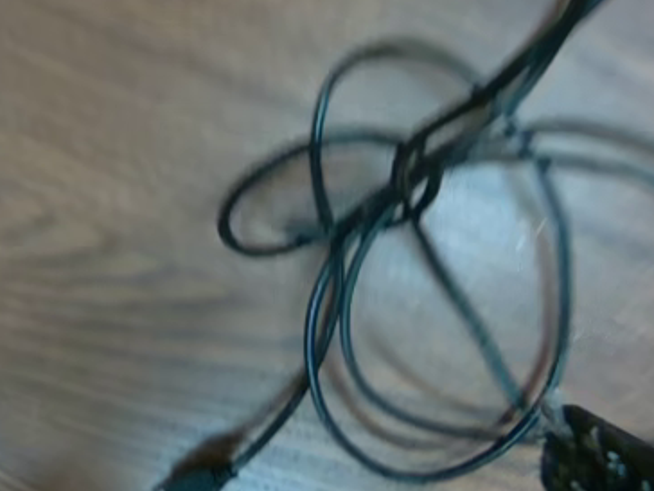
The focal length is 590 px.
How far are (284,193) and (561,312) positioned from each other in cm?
12.9

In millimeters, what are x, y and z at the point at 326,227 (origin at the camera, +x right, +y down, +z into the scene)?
(-1, -8, 259)

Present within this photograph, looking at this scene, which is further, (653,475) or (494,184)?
(494,184)

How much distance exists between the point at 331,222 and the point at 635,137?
0.438 ft

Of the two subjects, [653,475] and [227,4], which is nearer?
[653,475]

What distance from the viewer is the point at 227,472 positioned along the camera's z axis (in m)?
0.259

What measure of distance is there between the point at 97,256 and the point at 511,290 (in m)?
0.184

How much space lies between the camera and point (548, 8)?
0.843ft

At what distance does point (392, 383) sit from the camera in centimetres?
26.1

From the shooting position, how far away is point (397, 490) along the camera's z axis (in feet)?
0.861

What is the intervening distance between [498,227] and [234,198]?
4.55 inches

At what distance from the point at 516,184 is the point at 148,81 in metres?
0.169

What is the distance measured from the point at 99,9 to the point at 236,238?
0.123m

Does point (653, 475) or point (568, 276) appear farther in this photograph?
point (568, 276)

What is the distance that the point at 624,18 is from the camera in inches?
10.12

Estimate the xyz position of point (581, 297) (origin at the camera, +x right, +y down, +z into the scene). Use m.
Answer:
(0.108, 0.022, 0.260)

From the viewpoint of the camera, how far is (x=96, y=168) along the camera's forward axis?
25.9cm

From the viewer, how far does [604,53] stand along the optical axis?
0.844ft

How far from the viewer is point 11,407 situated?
26.2 cm

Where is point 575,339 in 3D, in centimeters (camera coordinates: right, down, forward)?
(10.5, 4.0, 26.0)

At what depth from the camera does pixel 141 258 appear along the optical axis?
260 mm
